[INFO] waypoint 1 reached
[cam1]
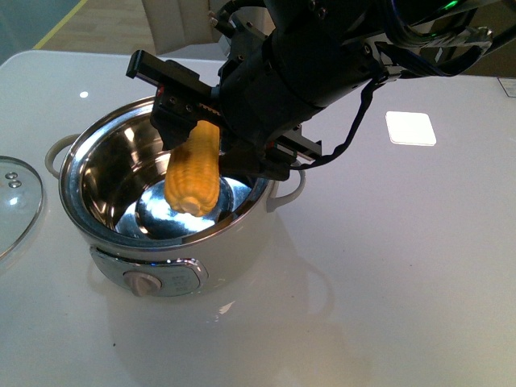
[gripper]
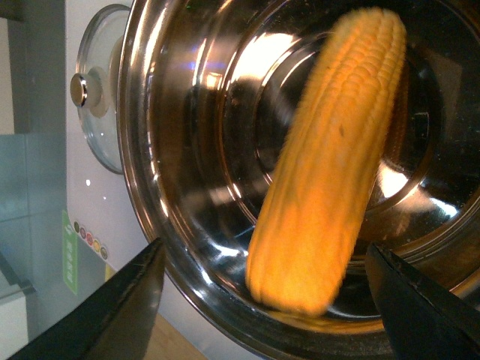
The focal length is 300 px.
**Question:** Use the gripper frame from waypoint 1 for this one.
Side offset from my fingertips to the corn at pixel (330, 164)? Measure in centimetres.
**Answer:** 3.5 centimeters to the right

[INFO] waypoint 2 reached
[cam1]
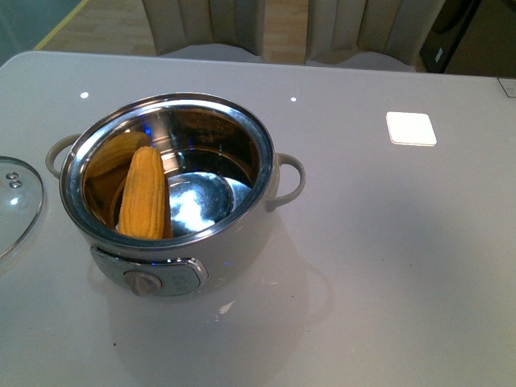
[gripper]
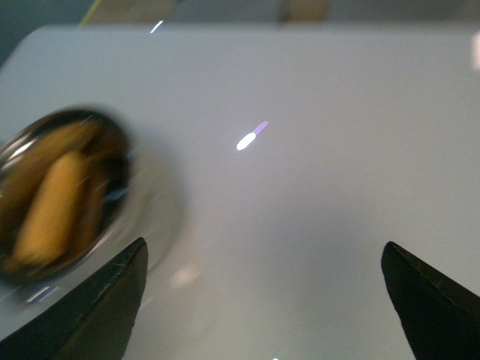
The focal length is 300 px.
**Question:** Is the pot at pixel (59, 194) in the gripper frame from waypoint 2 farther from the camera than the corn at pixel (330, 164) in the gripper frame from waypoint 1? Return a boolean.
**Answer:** True

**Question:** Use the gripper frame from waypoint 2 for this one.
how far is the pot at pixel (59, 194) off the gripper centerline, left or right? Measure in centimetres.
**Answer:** 23.4 centimeters to the left

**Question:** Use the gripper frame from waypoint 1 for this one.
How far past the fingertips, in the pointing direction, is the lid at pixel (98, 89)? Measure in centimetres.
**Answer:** About 34.2 centimeters

